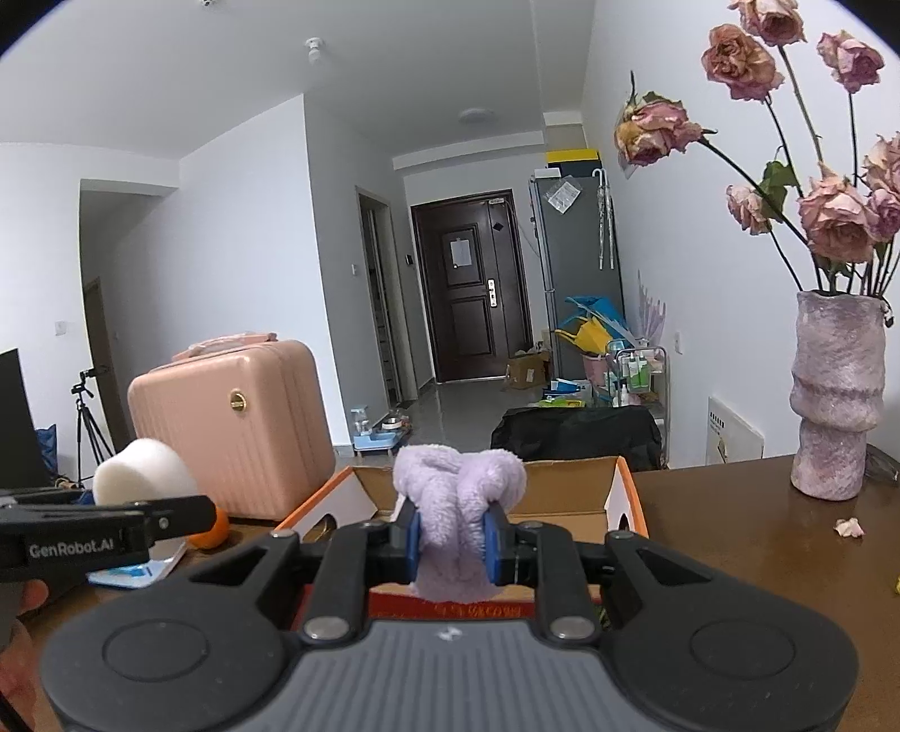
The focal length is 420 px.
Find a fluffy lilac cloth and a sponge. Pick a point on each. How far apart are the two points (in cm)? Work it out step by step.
Fluffy lilac cloth: at (459, 496), depth ≈ 12.5 cm
Sponge: at (144, 471), depth ≈ 15.7 cm
Offset in the image plane ≈ 14.7 cm
Depth offset = 15.7 − 12.5 = 3.2 cm
Total distance = √(offset in the image plane² + depth offset²) = √(14.7² + 3.2²) = 15.0 cm
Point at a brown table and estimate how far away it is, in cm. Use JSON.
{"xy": [748, 558], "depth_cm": 30.6}
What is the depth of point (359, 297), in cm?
323.4
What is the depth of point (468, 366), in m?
4.89
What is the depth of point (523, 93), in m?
2.74
